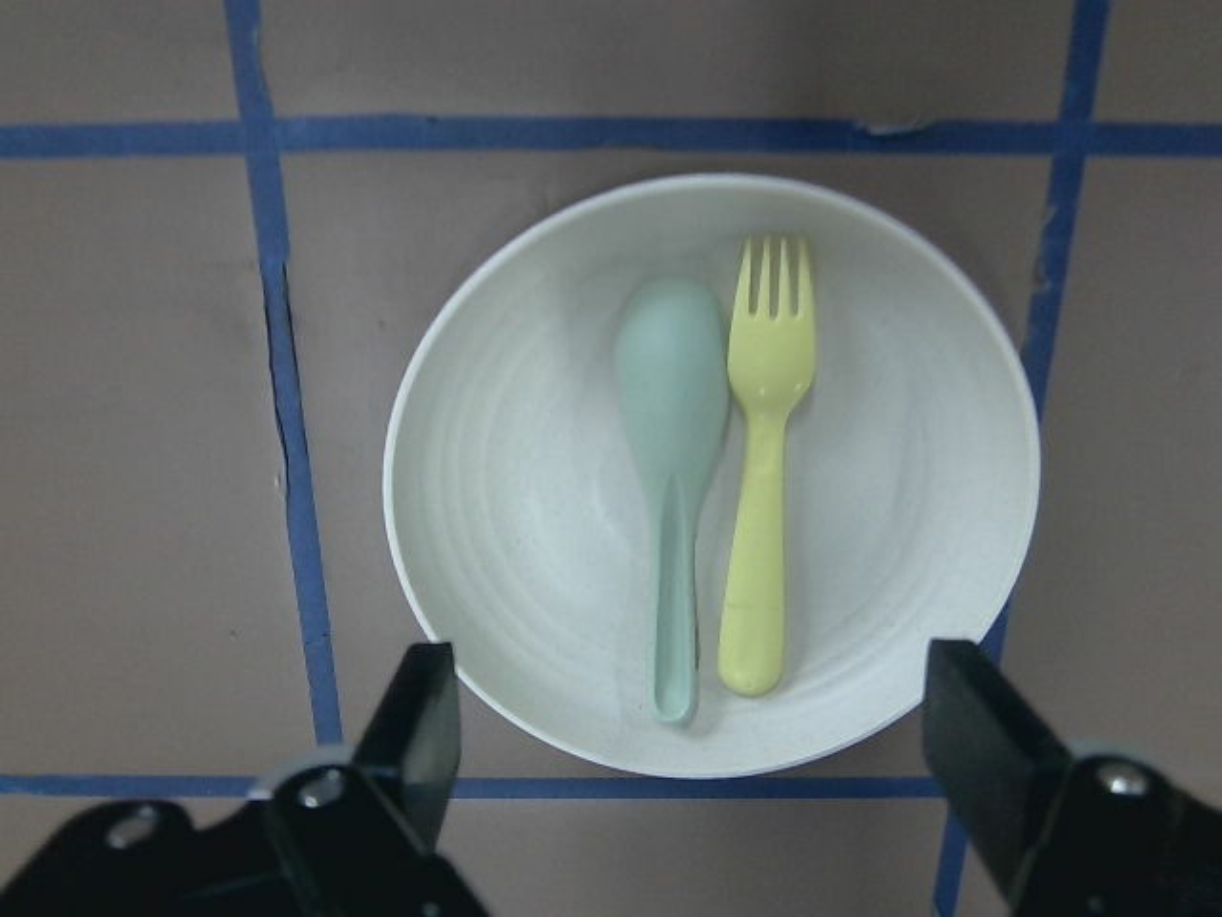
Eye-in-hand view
Tell me the distance from the camera to the plate. (in centimeters) A rough figure will do. Reply in plain English.
Seen from the camera, the plate lies at a depth of 30 centimeters.
width of the plate (centimeters)? A rough figure will do. Reply in plain English.
The plate measures 20 centimeters across.
